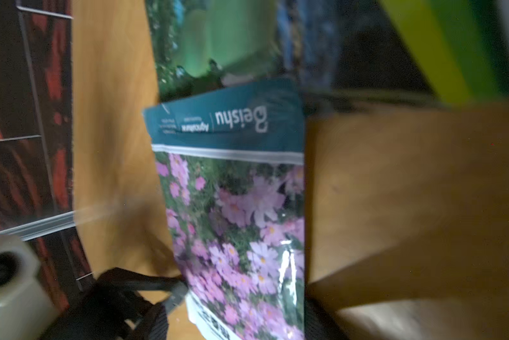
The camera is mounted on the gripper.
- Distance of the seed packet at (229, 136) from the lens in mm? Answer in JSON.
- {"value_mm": 98}
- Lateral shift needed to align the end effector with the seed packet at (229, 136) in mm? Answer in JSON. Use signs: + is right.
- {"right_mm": -1}
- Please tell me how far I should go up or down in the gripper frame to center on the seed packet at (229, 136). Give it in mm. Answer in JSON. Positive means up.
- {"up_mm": 64}
